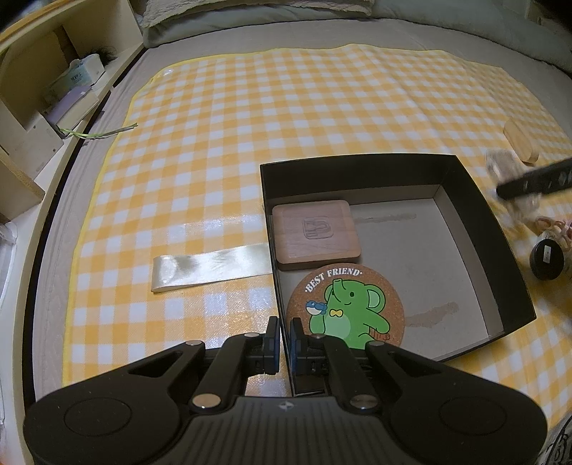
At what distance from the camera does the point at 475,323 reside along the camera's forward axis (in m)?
0.199

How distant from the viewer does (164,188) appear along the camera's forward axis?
0.931ft

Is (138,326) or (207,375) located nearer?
(207,375)

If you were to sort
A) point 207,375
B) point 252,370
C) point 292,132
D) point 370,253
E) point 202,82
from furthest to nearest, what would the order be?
point 202,82
point 292,132
point 370,253
point 252,370
point 207,375

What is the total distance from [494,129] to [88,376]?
26.36 inches

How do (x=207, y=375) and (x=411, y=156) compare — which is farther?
(x=411, y=156)

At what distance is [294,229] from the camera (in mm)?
236

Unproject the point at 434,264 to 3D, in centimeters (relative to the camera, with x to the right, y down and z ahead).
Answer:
(14.4, 0.3, 22.9)

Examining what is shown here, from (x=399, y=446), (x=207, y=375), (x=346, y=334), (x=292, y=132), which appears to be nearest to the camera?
(x=399, y=446)

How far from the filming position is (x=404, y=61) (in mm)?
415

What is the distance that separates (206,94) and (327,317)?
40.9cm

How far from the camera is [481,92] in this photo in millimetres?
362

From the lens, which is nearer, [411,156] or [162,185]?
[411,156]

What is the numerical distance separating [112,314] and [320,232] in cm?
21.5

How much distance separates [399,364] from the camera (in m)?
0.081

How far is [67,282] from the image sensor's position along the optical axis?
0.232 meters

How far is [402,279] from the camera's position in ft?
0.735

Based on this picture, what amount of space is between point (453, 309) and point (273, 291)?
0.552 ft

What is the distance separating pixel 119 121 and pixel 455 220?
0.536 meters

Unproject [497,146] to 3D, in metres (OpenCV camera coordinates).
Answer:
(0.341, -0.184, 0.297)

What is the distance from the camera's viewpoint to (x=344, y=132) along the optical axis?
1.054 ft

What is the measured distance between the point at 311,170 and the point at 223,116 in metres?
0.218

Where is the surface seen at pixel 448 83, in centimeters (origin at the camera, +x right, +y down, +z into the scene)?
(33.5, -36.4, 37.6)
